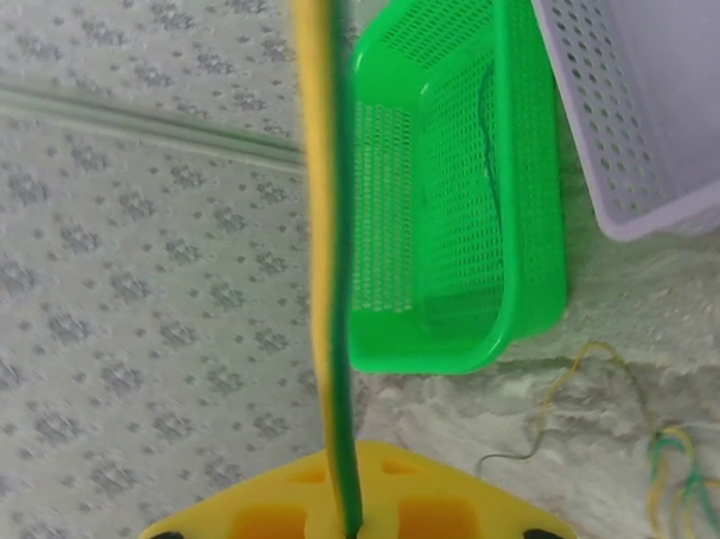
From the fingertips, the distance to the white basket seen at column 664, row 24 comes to 0.427 metres.
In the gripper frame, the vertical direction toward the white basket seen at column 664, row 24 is up.
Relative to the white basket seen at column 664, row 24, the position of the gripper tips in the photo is lower.
